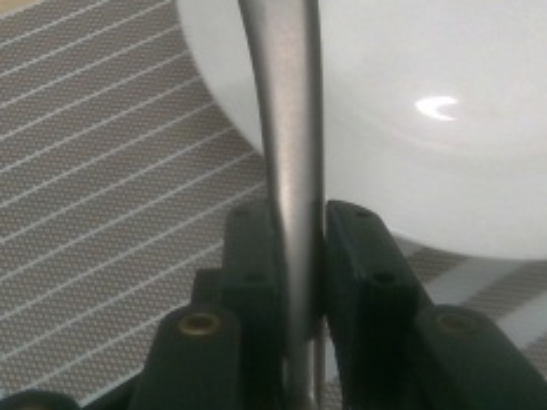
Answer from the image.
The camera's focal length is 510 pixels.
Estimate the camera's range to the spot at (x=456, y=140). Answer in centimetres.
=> approximately 19.0 centimetres
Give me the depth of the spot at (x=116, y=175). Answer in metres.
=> approximately 0.185 metres
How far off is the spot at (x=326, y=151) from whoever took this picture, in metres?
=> approximately 0.161 metres
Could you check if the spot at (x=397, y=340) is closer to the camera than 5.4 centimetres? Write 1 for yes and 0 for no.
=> 0
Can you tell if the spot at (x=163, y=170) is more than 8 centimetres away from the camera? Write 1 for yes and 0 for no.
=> 1
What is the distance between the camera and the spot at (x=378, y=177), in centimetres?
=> approximately 16.0 centimetres
